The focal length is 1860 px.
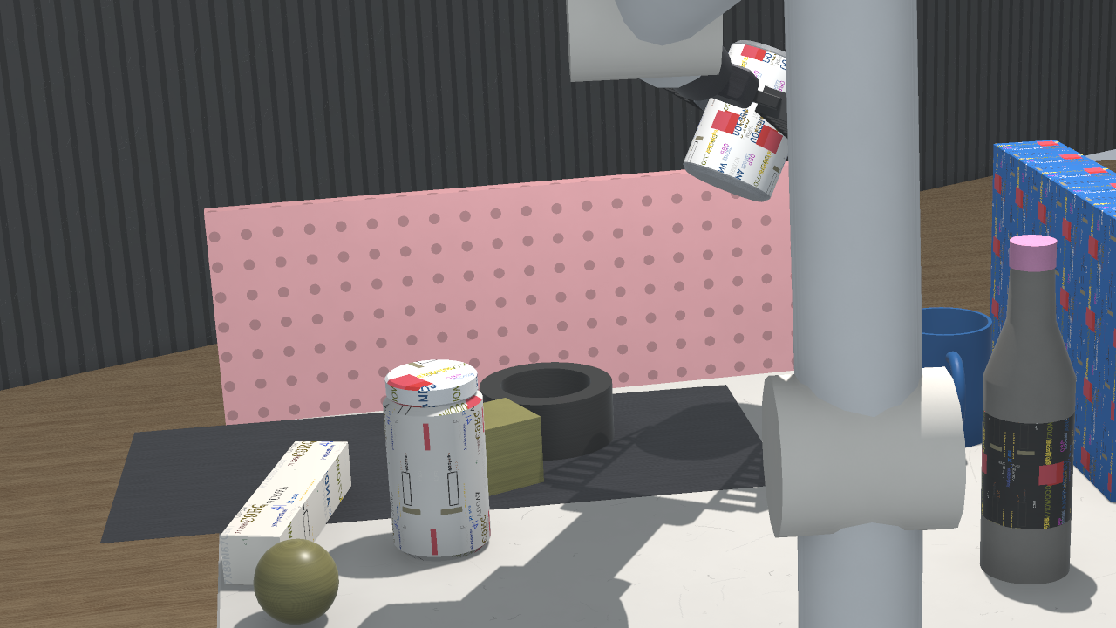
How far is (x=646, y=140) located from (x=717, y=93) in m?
4.12

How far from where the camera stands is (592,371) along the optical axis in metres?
1.58

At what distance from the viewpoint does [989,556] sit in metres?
1.27

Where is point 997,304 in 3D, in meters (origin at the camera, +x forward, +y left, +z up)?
(1.615, -0.381, 0.008)

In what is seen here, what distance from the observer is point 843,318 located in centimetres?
96.0

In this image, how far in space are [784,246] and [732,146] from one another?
61.4cm

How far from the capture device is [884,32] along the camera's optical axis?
3.073 ft

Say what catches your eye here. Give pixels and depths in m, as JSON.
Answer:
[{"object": "jar", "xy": [437, 460], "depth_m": 1.307}]

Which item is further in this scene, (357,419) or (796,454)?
(357,419)

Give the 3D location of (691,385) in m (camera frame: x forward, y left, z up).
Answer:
(1.679, -0.121, -0.065)

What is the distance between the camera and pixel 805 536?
1006 mm

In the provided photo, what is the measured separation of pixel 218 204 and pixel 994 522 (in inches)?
145.02

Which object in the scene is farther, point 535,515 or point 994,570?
point 535,515

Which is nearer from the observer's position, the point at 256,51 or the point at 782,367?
the point at 782,367

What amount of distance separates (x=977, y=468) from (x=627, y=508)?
0.919ft

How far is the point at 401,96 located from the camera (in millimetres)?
4949

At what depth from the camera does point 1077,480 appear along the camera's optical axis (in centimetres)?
142.5

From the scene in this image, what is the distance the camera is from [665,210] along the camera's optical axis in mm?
2002
